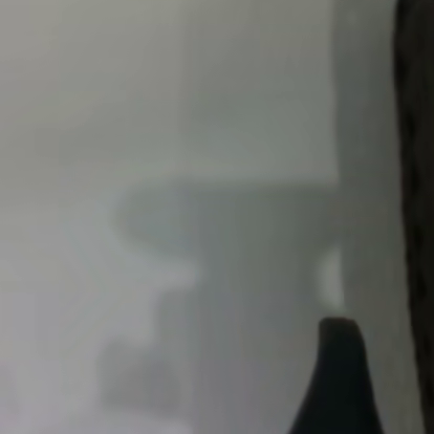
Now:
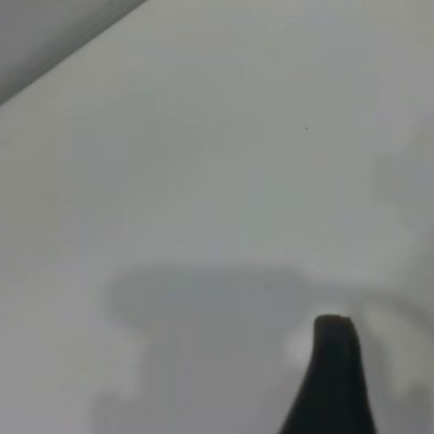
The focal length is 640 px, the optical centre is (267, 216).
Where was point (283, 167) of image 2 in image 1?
[276, 22]
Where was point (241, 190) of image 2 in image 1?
[221, 33]
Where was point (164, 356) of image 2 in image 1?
[80, 185]
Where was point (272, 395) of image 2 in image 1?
[184, 262]
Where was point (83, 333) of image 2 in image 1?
[0, 133]
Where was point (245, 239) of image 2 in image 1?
[209, 88]
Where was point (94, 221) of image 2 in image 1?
[49, 16]
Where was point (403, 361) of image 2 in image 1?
[337, 270]
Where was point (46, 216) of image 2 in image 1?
out of view
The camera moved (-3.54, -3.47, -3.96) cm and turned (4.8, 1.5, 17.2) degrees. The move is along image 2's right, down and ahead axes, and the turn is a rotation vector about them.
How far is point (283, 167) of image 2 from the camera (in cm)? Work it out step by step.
Match in image 1: (276, 22)
Lens distortion: small
Corrected for the turn = (276, 22) rotated by (-4.8, -1.5, -17.2) degrees = (211, 87)
Disparity in y = 87 - 167 = -80 px
Pixels from centre = 87 - 216 = -129 px
Depth = (focal length · move down - pixels from centre · move ahead) / disparity = (640 · (-3.47) - (-129) · (-3.96)) / (-80) = (-2220.8 - 510.84) / (-80) = -2731.64 / (-80) = 34.1 cm
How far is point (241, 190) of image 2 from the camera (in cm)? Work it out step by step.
Match in image 1: (221, 33)
Lens distortion: small
Corrected for the turn = (221, 33) rotated by (-4.8, -1.5, -17.2) degrees = (162, 112)
Disparity in x = 162 - 241 = -79 px
Pixels from centre = 162 - 267 = -105 px
Depth = (focal length · move right - pixels from centre · move ahead) / disparity = (640 · (-3.54) - (-105) · (-3.96)) / (-79) = (-2265.6 - 415.8) / (-79) = -2681.4 / (-79) = 33.9 cm
